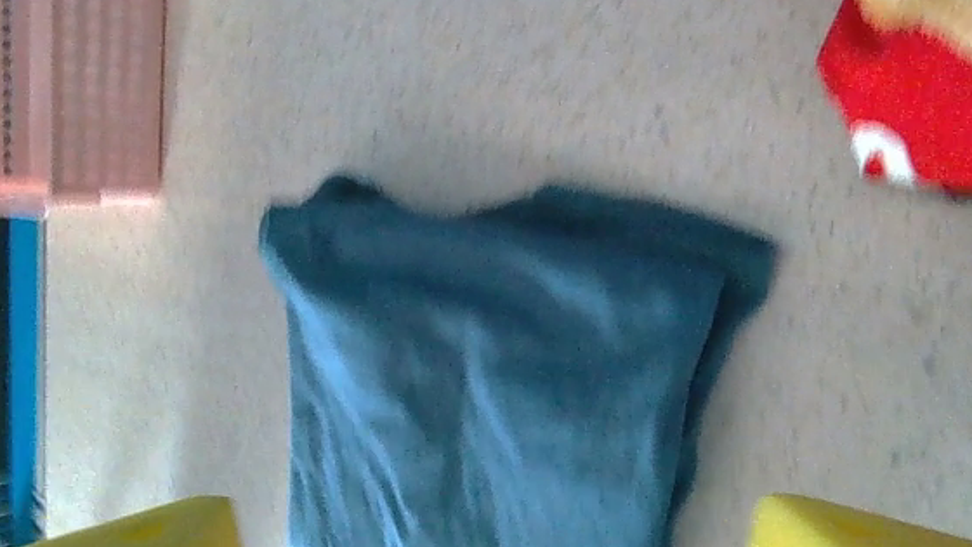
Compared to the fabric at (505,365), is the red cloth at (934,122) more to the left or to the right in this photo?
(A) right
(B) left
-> A
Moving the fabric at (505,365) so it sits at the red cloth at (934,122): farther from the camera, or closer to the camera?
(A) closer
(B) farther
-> A
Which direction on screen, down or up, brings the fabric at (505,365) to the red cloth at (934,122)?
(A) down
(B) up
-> B
